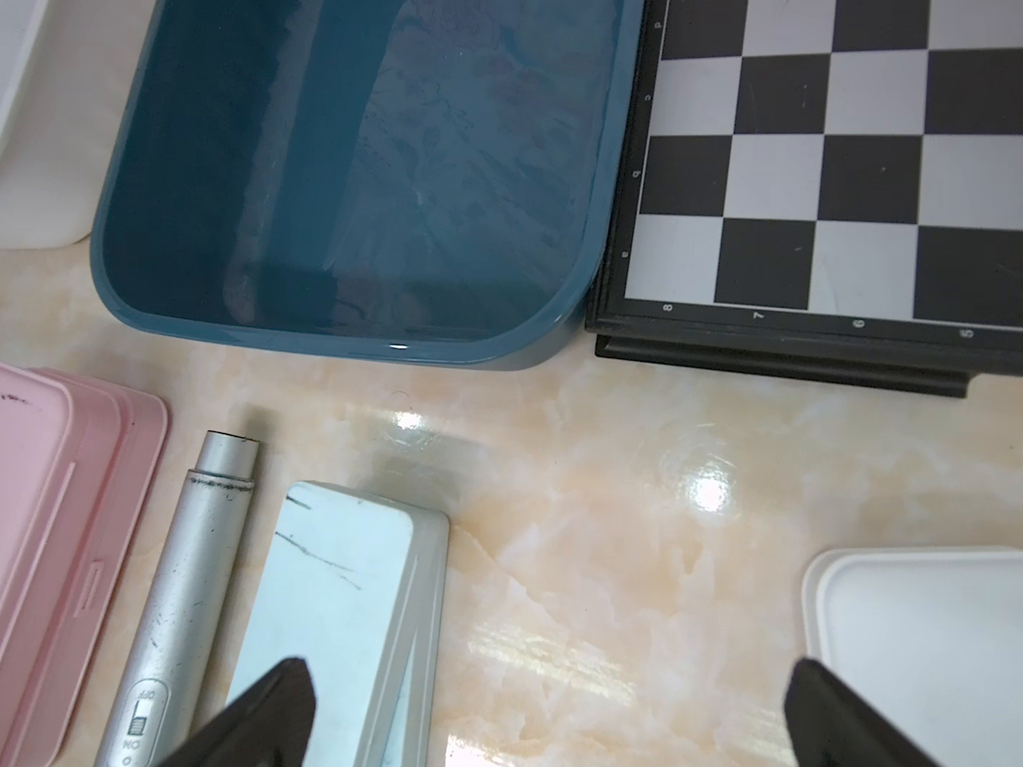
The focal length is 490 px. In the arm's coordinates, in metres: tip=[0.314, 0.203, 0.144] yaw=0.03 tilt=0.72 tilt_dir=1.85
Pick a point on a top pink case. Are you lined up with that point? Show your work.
Top pink case: pixel (3, 551)
Going straight down, the gripper lands at: (615, 605)
Offset right in the image ≈ -0.282 m
Offset up in the image ≈ 0.020 m
Image right, in the arm's axes = (cos(yaw), sin(yaw)) = (cos(0.03), sin(0.03)) = (1.000, 0.030)
Image up, in the arm's axes = (-sin(yaw), cos(yaw)) = (-0.030, 1.000)
Move = offset right × image right + offset up × image up = -0.282 × (1.000, 0.030) + 0.020 × (-0.030, 1.000) = (-0.283, 0.012) m
Goal = tip + move = (0.314, 0.203) + (-0.283, 0.012) = (0.031, 0.215) m
Distance to move = √((-0.283)² + 0.012²) = 0.283 m
Lined up (within 0.02 m)? 0.283 ≥ 0.02, so no
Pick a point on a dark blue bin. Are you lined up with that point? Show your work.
Dark blue bin: pixel (361, 185)
Going straight down, the gripper lands at: (615, 605)
Offset right in the image ≈ -0.143 m
Offset up in the image ≈ 0.215 m
Image right, in the arm's axes = (cos(yaw), sin(yaw)) = (cos(0.03), sin(0.03)) = (1.000, 0.030)
Image up, in the arm's axes = (-sin(yaw), cos(yaw)) = (-0.030, 1.000)
Move = offset right × image right + offset up × image up = -0.143 × (1.000, 0.030) + 0.215 × (-0.030, 1.000) = (-0.149, 0.211) m
Goal = tip + move = (0.314, 0.203) + (-0.149, 0.211) = (0.165, 0.414) m
Distance to move = √((-0.149)² + 0.211²) = 0.258 m
Lined up (within 0.02 m)? 0.258 ≥ 0.02, so no
